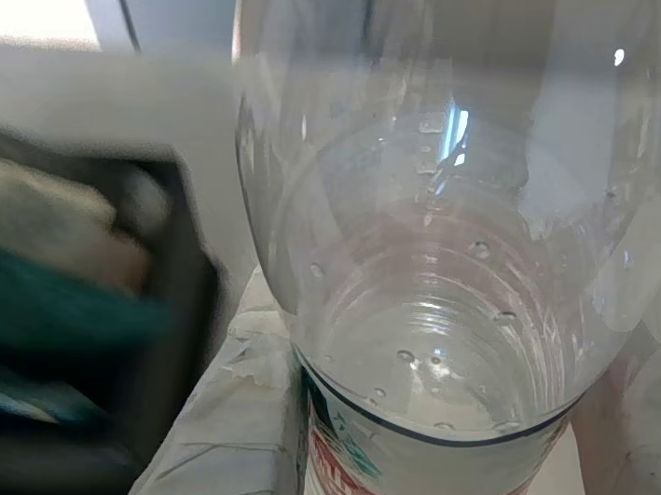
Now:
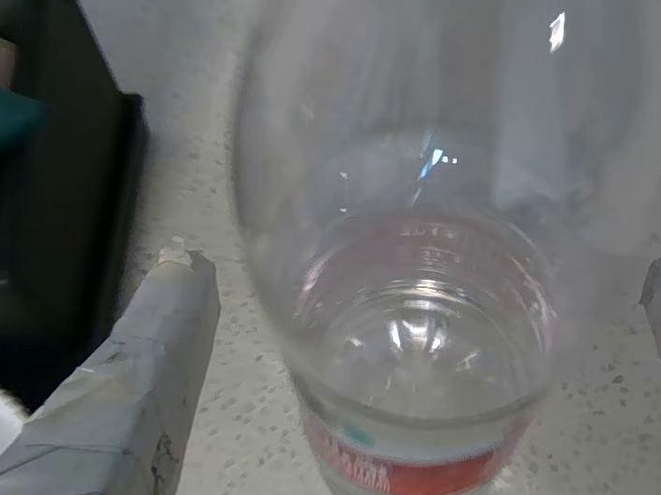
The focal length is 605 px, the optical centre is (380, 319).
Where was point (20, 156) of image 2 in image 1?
[145, 344]
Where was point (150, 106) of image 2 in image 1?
[228, 268]
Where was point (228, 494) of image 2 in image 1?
out of view
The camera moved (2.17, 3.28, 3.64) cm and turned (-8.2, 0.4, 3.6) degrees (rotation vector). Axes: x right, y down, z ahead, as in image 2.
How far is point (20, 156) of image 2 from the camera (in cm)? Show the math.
Match in image 1: (145, 344)
Lens distortion: small
Without the rotation = (145, 344) rotated by (8.2, -0.4, -3.6) degrees = (139, 272)
Parallax in x = 139 - 20 = 119 px
Pixels from centre = 139 - 380 = -241 px
Depth = (focal length * move right - pixels from centre * move ahead) / parallax = (605 * 2.17 - (-241) * 3.64) / 119 = (1312.85 - (-877.24)) / 119 = 2190.09 / 119 = 18.4 cm
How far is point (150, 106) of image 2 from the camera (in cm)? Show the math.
Match in image 1: (228, 268)
Lens distortion: small
Without the rotation = (228, 268) rotated by (8.2, -0.4, -3.6) degrees = (214, 189)
Parallax in y = 189 - 106 = 83 px
Pixels from centre = 189 - 319 = -130 px
Depth = (focal length * move down - pixels from centre * move ahead) / parallax = (605 * 3.28 - (-130) * 3.64) / 83 = (1984.4 - (-473.2)) / 83 = 2457.6 / 83 = 29.6 cm
